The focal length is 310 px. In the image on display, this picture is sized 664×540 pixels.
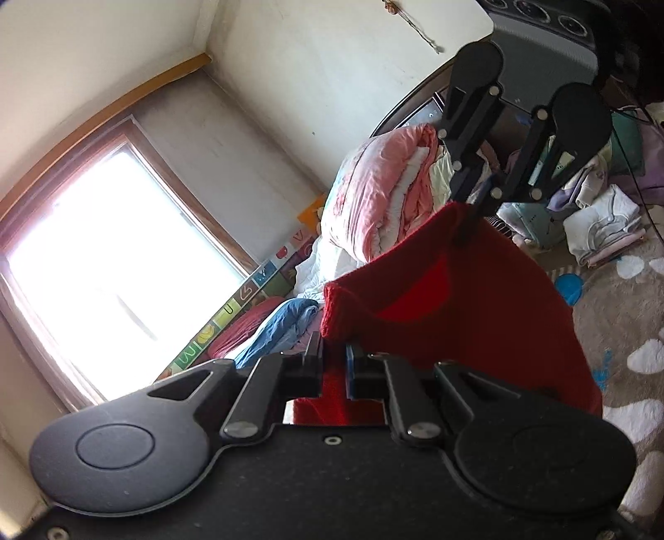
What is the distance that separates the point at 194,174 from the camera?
1800 millimetres

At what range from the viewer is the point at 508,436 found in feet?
0.162

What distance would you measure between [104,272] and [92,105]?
43.02 inches

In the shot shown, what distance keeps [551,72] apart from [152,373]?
1.972 meters

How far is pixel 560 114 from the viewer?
0.138 metres

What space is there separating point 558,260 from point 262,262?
163.0cm

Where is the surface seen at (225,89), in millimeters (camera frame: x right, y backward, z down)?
(-834, -1989, -1363)

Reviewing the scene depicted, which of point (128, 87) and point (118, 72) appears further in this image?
point (128, 87)

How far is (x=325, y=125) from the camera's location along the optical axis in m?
1.757

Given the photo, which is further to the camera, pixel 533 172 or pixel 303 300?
pixel 303 300

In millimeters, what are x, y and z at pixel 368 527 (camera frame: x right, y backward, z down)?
(5, -34, 39)

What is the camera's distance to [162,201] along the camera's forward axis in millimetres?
1759

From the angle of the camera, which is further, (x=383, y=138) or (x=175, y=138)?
(x=175, y=138)

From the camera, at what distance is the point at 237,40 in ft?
5.155

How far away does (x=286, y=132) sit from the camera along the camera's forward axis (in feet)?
6.571

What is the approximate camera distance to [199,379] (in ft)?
0.268

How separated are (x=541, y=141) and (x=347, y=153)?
178.0cm

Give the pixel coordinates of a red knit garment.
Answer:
(457, 308)
